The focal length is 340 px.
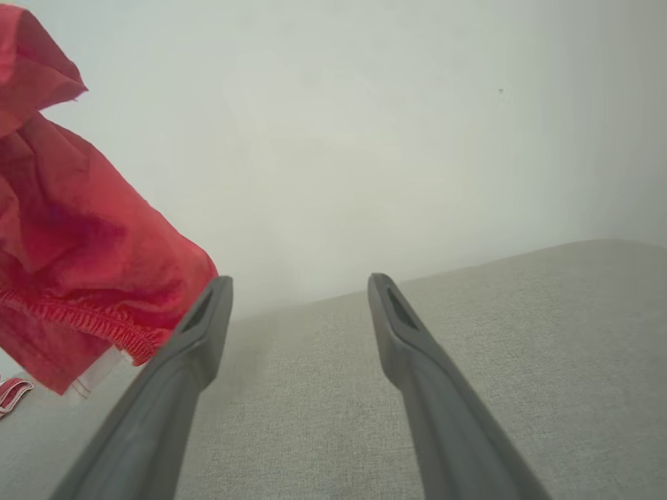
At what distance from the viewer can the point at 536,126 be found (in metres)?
0.551

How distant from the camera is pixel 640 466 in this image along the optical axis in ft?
0.634

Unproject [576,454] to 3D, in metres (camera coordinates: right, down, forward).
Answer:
(0.153, 0.128, 0.208)

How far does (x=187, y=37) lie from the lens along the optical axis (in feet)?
1.707

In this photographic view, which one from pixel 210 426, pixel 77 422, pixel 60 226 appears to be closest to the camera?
pixel 60 226

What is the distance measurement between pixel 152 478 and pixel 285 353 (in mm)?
332

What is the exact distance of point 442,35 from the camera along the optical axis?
0.516m

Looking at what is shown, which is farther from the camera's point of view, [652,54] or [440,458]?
[652,54]

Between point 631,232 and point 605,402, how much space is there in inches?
19.28

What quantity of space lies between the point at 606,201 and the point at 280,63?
0.566 meters

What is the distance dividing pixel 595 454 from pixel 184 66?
66.1 cm

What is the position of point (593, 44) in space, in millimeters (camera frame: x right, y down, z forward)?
(367, -289, 507)

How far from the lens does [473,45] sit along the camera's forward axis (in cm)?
51.9

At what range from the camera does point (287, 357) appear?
37.1cm

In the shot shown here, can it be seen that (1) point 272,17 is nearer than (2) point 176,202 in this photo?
Yes

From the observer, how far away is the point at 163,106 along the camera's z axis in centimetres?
55.8

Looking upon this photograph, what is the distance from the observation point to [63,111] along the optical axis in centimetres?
55.9

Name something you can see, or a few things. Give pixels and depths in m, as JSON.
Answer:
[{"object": "garment", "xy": [35, 229], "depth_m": 0.208}]
